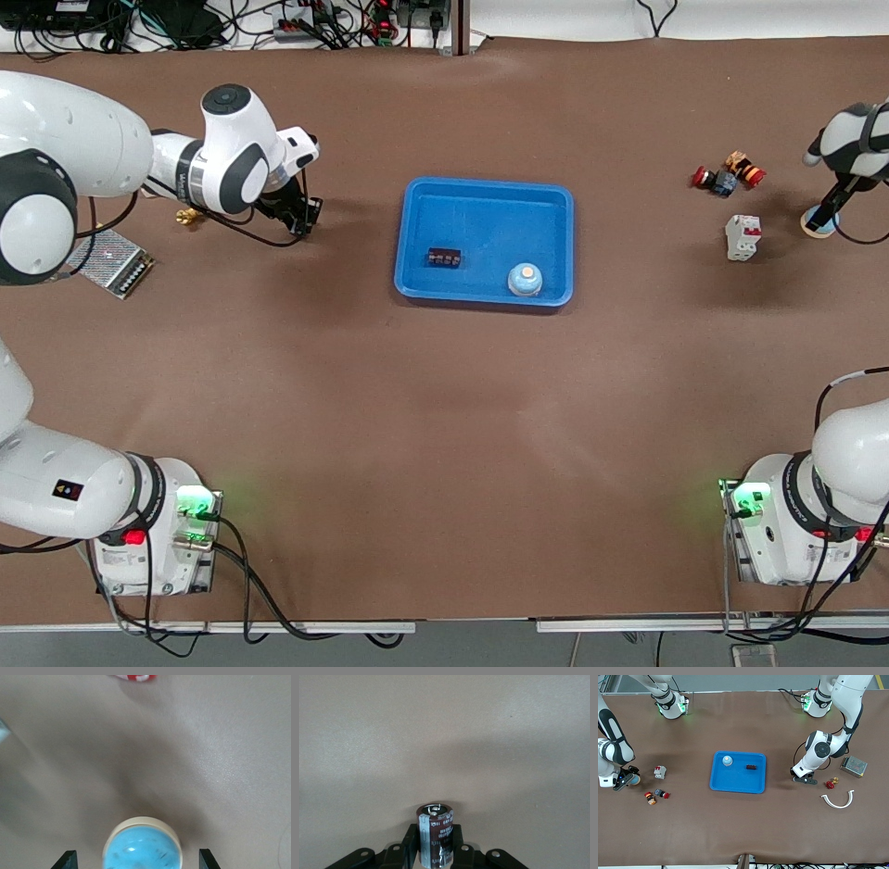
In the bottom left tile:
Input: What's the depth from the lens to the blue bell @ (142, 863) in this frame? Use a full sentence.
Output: In this image, the depth of the blue bell @ (142, 863) is roughly 5.2 inches.
